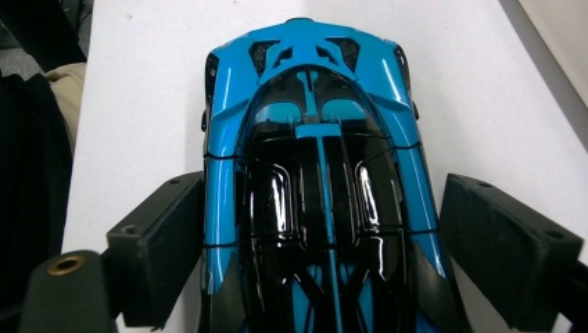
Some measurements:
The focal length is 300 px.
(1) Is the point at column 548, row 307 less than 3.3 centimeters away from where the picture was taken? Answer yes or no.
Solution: No.
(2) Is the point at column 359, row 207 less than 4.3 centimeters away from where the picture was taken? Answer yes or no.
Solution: No.
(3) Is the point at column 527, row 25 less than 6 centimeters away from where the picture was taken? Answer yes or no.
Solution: No.
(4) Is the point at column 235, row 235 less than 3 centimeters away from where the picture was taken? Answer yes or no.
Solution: No.
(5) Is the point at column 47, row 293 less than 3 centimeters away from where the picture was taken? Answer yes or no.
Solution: No.
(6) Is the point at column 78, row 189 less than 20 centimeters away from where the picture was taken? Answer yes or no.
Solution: Yes.
